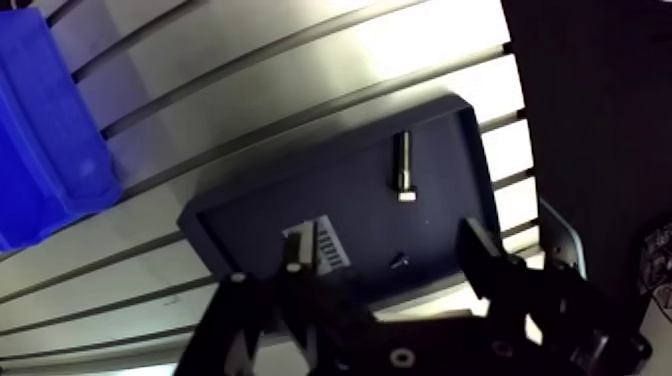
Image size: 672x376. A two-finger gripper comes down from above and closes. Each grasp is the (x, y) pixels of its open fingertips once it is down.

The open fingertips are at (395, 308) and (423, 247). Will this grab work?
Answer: Yes

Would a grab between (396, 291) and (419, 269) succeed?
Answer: No

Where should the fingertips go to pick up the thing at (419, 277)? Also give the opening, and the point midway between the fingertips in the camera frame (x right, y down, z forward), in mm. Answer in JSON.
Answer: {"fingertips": [[403, 257], [417, 299]], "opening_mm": 49, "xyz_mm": [72, 71, 299]}

